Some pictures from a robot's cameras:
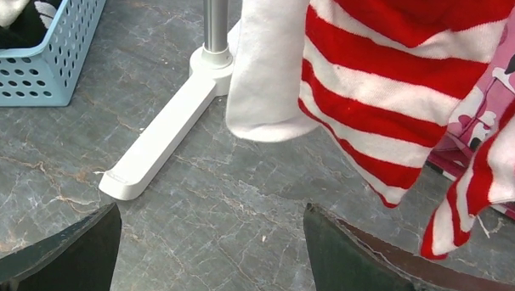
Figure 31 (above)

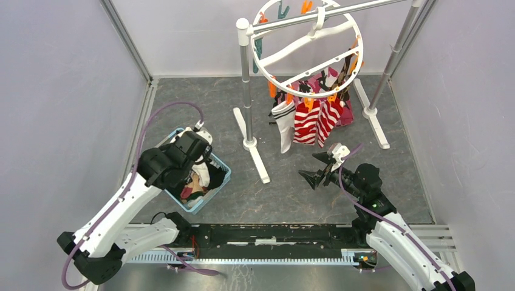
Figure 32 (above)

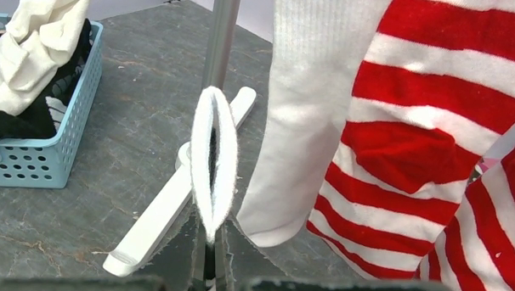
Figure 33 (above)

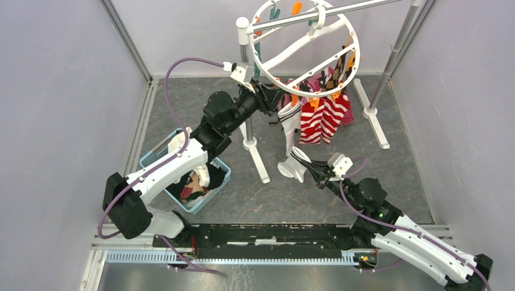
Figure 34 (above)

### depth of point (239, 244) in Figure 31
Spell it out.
Thirty centimetres

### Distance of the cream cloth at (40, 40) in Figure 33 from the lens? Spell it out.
Forty-two centimetres

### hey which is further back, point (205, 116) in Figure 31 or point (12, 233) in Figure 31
Point (205, 116) in Figure 31

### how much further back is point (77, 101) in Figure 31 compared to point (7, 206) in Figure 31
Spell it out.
Eight centimetres

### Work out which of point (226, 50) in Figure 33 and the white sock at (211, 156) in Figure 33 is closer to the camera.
The white sock at (211, 156) in Figure 33

